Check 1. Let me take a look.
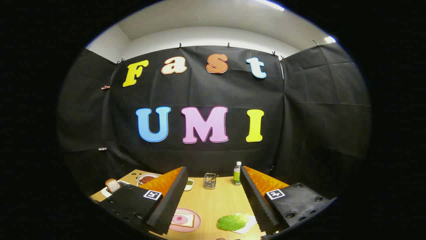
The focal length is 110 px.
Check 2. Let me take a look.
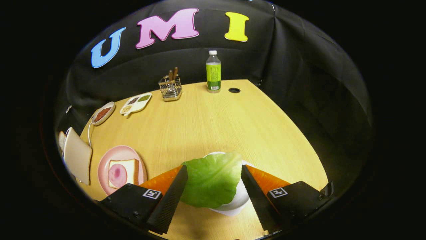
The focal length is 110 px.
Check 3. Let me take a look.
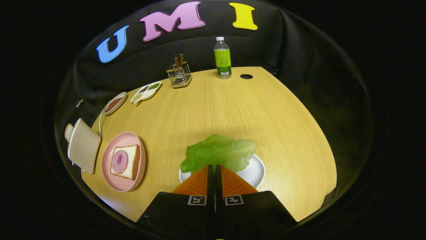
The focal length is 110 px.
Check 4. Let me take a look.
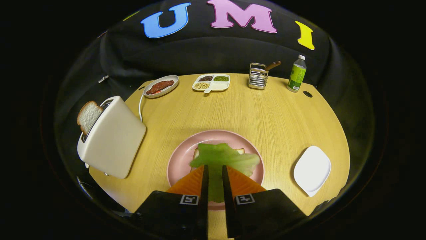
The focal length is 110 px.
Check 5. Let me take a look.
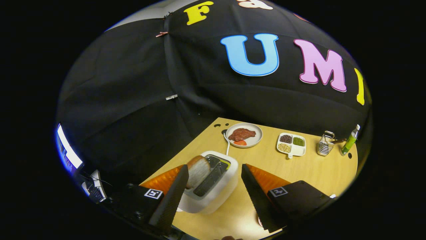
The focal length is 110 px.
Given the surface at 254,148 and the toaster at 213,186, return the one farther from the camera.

the surface at 254,148

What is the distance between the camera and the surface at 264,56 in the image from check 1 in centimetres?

90.4 cm

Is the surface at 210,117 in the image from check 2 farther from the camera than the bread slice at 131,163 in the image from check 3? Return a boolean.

true

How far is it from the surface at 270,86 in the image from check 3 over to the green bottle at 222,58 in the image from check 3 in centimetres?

22.8 cm

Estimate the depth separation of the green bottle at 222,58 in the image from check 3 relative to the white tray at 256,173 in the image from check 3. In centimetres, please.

18.6 cm

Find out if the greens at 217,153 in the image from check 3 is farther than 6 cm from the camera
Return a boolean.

true

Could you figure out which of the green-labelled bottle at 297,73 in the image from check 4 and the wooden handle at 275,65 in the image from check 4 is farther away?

the green-labelled bottle

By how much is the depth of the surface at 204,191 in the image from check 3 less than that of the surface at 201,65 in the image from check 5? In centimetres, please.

57.4 cm

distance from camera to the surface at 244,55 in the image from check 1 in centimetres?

87.2 cm

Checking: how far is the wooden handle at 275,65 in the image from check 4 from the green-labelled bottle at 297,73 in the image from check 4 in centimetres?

16.0 cm

